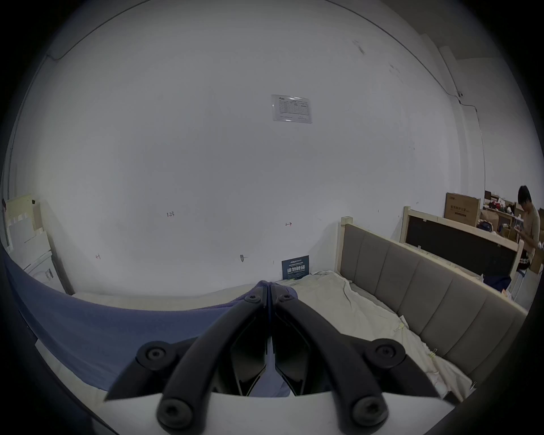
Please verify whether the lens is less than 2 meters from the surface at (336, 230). Yes.
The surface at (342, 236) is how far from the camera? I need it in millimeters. 816 millimeters.
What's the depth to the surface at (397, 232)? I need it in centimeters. 119.9 centimeters.
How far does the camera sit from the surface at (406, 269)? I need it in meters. 0.422 meters.
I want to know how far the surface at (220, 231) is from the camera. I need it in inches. 29.9 inches.
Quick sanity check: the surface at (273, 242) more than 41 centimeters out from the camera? Yes.
